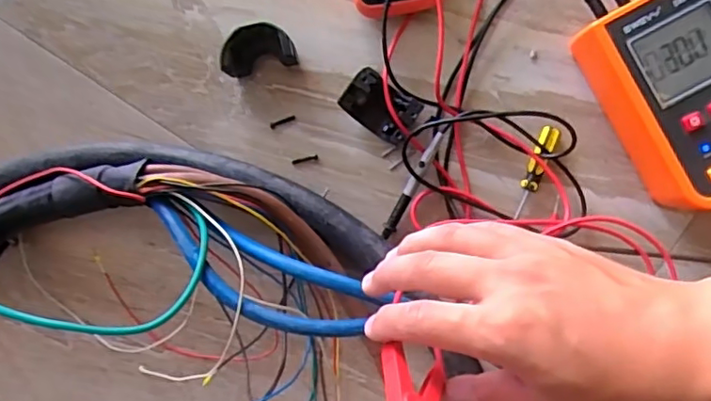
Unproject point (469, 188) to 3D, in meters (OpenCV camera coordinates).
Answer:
(0.094, -0.010, 0.484)

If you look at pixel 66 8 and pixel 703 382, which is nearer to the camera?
pixel 703 382

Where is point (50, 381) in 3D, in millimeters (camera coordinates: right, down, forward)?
(-271, 161, 522)

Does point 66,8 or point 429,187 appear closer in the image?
point 429,187

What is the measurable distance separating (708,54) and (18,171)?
1.774 feet

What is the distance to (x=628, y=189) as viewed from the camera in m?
0.478

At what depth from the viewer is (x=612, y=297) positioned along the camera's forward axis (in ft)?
0.827

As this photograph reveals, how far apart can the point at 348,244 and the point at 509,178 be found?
0.476 feet

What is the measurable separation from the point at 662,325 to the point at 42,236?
48.0 centimetres

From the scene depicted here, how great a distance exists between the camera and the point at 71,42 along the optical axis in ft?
1.699

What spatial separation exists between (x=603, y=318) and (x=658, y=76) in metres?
0.247

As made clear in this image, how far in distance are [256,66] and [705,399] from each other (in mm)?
397

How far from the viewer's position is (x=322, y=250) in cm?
45.5

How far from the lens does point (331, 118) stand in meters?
0.496

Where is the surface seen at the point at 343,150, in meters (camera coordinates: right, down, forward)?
(-0.010, -0.042, 0.495)

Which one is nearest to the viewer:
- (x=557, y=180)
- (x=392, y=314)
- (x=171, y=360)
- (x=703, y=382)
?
(x=703, y=382)

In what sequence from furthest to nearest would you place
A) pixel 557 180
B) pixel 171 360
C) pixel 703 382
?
pixel 171 360, pixel 557 180, pixel 703 382

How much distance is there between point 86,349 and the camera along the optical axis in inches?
20.28

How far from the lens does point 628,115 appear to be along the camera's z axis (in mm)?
433

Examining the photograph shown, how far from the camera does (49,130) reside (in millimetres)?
528

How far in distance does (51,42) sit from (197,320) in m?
0.277

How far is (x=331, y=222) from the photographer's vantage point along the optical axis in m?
0.460
